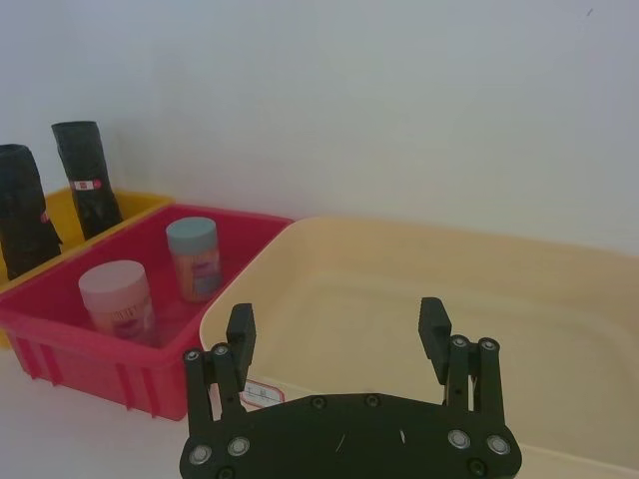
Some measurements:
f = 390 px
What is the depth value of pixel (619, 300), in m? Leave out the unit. 0.371
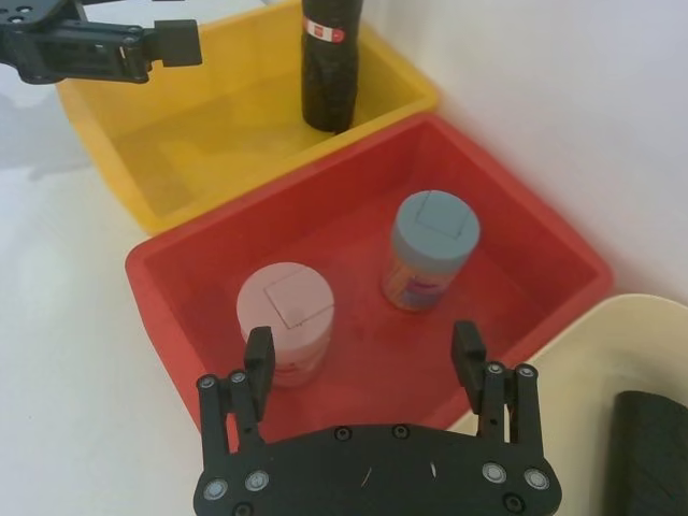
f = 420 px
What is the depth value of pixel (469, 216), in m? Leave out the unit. 0.247
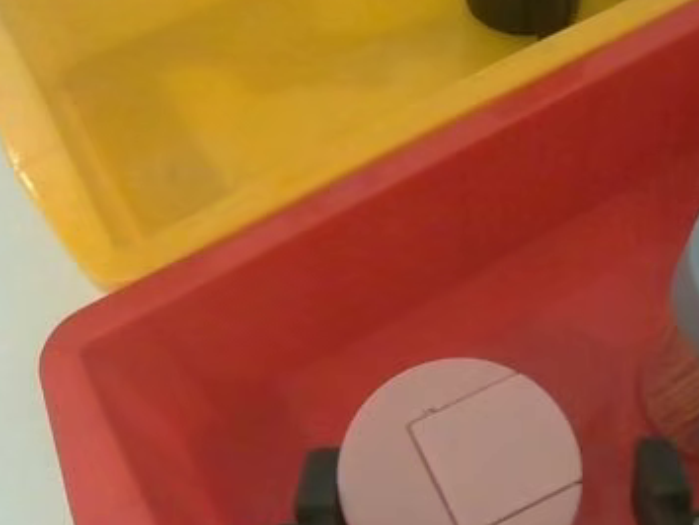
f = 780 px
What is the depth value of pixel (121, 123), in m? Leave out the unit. 0.323
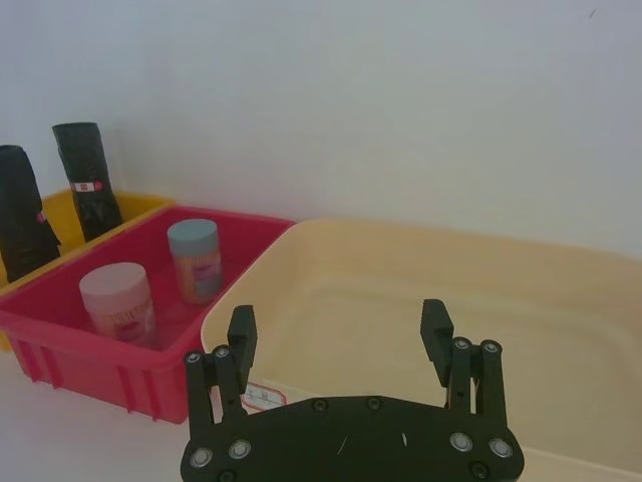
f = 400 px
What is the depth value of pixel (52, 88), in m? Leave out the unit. 0.517
